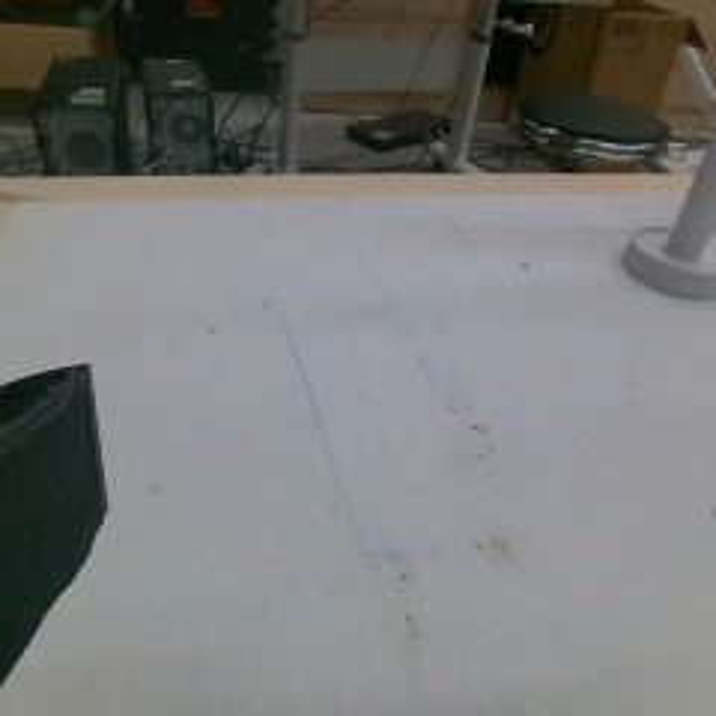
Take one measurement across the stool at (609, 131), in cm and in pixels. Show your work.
Actual size: about 30.1 cm
Endpoints: (517, 131), (669, 131)
Size in the image = 669 - 517 = 152 px
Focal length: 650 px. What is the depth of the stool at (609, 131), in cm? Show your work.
Distance = focal length * actual size / size in the image = 650 * 30.1 / 152 = 128.7 cm
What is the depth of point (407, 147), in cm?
230.2
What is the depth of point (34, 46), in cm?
208.9
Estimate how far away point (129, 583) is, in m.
0.19
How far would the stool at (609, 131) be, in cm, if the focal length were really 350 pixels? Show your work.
Distance = focal length * actual size / size in the image = 350 * 30.1 / 152 = 69.3 cm
